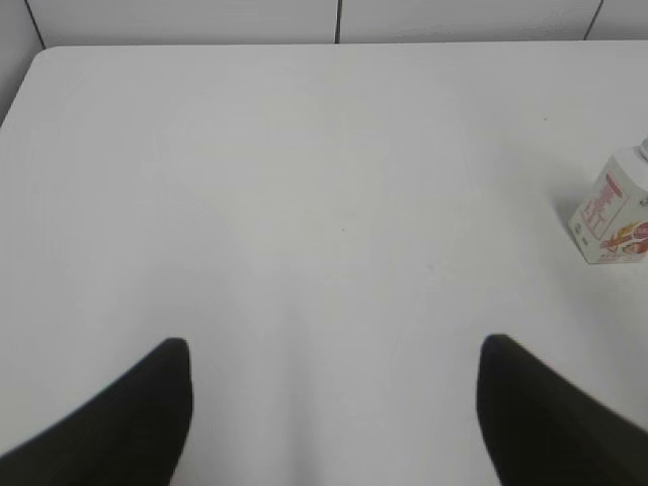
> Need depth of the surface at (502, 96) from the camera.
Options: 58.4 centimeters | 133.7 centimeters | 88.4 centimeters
58.4 centimeters
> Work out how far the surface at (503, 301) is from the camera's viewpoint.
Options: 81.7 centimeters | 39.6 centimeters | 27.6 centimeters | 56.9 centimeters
39.6 centimeters
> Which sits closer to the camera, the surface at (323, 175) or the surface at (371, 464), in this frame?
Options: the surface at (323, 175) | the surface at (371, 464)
the surface at (371, 464)
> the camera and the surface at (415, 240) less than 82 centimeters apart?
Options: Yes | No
Yes
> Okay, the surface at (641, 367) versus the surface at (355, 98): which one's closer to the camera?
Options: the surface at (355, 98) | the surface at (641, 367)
the surface at (641, 367)
